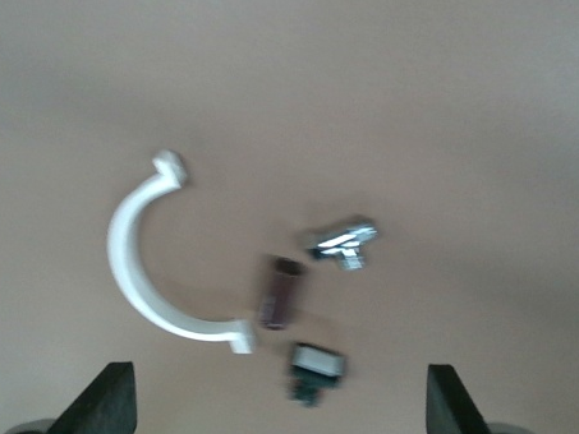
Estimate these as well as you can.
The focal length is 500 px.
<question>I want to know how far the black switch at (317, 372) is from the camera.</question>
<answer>0.456 m.</answer>
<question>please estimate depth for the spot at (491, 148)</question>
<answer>0.390 m.</answer>
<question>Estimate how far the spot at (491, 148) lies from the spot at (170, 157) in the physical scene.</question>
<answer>0.267 m.</answer>
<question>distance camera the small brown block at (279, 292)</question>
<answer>0.441 m.</answer>
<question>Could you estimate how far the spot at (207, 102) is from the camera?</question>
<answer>0.414 m.</answer>
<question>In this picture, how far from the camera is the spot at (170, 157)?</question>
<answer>0.429 m.</answer>
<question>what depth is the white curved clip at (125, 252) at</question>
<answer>0.463 m.</answer>
